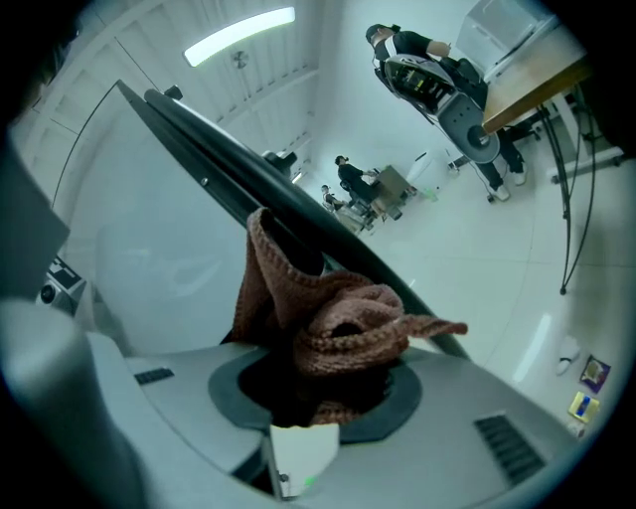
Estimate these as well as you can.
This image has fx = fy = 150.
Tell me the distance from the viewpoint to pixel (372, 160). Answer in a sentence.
The estimated depth of pixel (372, 160) from the camera is 2.66 meters.
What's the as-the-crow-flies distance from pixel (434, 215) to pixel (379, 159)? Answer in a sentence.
The Euclidean distance from pixel (434, 215) to pixel (379, 159) measures 1.77 meters.
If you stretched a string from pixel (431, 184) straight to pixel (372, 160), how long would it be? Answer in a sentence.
Taking depth into account, pixel (431, 184) and pixel (372, 160) are 1.51 meters apart.
